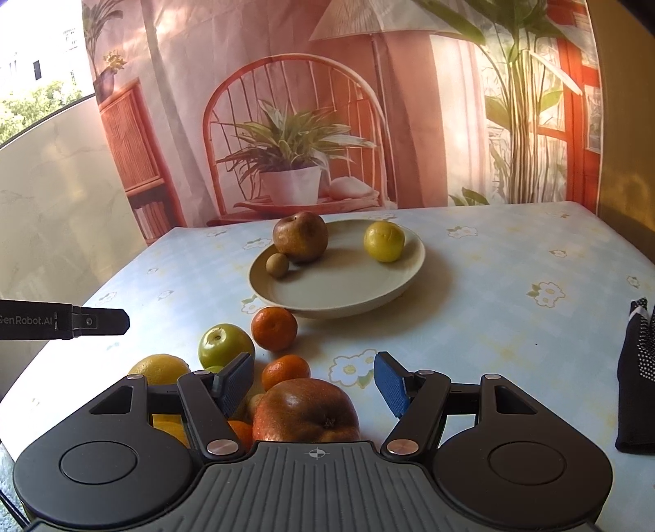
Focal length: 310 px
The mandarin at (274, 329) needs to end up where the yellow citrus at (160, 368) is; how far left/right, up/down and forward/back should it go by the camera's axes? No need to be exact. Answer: 3 inches to the left, then 1 inch down, then 2 inches back
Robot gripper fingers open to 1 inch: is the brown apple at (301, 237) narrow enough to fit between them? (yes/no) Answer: no
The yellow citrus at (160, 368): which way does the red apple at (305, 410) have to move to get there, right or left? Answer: left
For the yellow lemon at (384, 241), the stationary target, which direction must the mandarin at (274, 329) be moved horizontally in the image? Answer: right
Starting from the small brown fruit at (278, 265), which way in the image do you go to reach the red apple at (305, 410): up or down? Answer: down
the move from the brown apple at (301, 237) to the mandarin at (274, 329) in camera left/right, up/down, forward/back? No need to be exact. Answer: 1 inch to the left, then 4 inches down, then 4 inches back
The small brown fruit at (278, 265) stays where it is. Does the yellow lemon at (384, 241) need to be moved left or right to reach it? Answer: left
